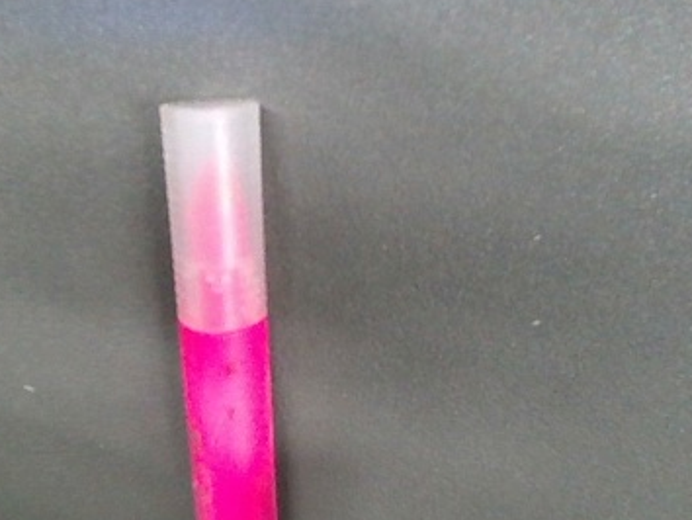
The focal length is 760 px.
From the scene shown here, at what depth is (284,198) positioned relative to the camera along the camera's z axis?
0.429 ft

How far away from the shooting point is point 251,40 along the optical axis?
123 millimetres

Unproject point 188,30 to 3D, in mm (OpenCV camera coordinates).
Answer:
(-25, -36, 123)

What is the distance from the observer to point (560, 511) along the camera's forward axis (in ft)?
0.494

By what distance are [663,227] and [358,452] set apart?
68 mm

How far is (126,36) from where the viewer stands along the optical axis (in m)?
0.123

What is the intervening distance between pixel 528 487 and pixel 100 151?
0.336 feet

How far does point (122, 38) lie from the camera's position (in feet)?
0.402

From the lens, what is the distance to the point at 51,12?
121 mm

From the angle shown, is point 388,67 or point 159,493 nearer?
point 388,67

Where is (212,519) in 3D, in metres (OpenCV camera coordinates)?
(-0.024, 0.047, 0.133)

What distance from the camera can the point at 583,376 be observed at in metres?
0.142

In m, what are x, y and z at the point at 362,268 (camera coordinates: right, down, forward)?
(0.003, 0.002, 0.135)

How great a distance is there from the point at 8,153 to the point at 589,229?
0.100 metres

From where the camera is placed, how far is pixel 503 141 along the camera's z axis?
129mm

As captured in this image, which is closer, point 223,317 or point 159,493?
point 223,317

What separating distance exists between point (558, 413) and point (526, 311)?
0.022m

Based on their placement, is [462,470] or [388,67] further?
[462,470]

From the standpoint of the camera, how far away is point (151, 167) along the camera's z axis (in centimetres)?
12.8

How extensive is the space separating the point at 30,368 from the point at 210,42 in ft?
0.224

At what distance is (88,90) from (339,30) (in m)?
0.042
